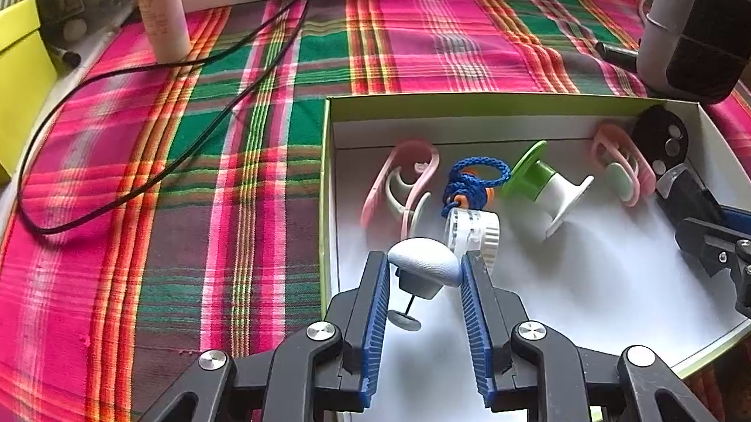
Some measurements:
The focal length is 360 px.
Which is further off, the white mushroom-shaped knob at pixel (425, 262) or the cream tube at pixel (162, 1)? -> the cream tube
need width of the white mushroom-shaped knob at pixel (425, 262) -> 0.020 m
